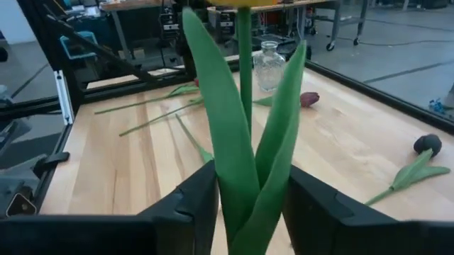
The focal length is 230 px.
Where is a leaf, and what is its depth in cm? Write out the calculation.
Location: (230, 135)
Endpoints: (209, 125), (245, 118)
Apparent span = sqrt((245 - 209)**2 + (125 - 118)**2) = 37 px
True span ~ 1.5 cm
Distance = focal length * true span / apparent span = 230 * 1.5 / 37 = 9.3 cm
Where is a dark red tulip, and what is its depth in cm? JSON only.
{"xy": [309, 98], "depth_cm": 54.5}
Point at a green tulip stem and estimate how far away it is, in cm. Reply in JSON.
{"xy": [245, 39], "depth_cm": 10.1}
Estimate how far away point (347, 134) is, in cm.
45.6
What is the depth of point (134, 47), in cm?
308.6
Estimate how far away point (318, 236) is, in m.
0.07
